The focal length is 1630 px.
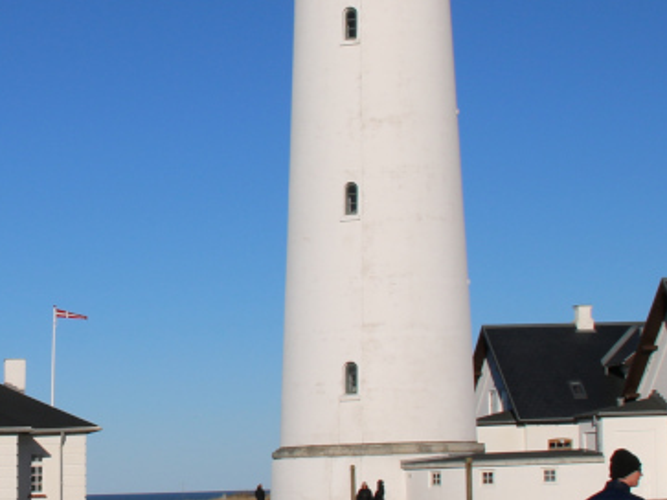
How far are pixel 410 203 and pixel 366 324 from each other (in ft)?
9.95

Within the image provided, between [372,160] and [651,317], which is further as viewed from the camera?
[651,317]

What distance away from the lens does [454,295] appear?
129 ft

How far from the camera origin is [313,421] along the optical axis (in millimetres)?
39421

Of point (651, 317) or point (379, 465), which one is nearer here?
point (379, 465)

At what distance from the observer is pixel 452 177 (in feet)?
130

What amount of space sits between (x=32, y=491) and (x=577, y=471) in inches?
555

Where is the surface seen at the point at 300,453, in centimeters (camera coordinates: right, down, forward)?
(-81, 485, 3945)

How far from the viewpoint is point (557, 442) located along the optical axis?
50.7m

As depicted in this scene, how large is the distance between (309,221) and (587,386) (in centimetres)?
1605

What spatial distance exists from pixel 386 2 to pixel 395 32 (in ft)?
2.44

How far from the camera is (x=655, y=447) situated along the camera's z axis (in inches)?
1784

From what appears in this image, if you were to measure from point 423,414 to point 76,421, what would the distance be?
1008 centimetres

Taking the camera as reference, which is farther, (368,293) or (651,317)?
(651,317)

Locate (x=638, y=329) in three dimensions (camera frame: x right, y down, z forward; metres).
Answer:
(9.39, 2.46, 52.09)

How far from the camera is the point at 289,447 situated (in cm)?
3979

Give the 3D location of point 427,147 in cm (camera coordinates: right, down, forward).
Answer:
(220, -242, 3910)

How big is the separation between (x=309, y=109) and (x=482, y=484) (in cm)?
990

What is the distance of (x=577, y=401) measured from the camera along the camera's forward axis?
5146cm

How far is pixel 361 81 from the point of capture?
39.0 metres

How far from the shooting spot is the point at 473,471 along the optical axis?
3833 centimetres
